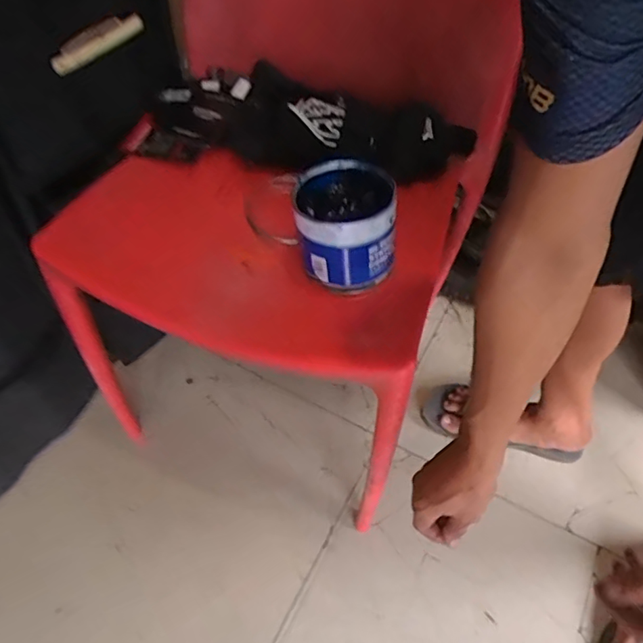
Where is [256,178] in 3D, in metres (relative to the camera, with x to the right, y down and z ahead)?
(-0.081, -0.177, 0.662)

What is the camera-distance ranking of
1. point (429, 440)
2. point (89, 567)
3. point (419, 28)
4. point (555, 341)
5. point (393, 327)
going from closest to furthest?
point (555, 341) → point (393, 327) → point (419, 28) → point (89, 567) → point (429, 440)

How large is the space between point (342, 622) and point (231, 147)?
0.669 meters

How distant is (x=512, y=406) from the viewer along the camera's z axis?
1.591 ft

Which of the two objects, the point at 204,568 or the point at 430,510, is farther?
the point at 204,568

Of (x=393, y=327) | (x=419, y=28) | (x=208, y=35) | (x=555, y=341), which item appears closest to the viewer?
(x=555, y=341)

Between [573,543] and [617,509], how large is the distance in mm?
95

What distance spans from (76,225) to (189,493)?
0.513 metres

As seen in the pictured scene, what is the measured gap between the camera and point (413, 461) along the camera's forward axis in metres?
0.908

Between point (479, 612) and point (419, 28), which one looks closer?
point (419, 28)

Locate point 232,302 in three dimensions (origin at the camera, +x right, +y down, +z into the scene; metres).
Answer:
(-0.093, -0.020, 0.562)

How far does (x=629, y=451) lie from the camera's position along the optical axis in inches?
36.30

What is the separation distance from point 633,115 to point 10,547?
943 millimetres

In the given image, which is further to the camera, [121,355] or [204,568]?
[121,355]

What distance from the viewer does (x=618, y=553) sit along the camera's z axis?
0.813 meters

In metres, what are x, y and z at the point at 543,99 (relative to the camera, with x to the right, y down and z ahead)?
(0.125, -0.125, 0.299)

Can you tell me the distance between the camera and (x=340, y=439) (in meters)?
0.925

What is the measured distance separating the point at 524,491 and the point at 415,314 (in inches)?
20.11

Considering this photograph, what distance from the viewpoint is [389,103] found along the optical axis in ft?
2.229

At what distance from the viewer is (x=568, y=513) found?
86.3 centimetres

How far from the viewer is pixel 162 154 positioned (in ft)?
2.165

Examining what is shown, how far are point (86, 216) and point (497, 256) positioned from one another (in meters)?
0.424

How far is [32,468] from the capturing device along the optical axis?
87.1 cm
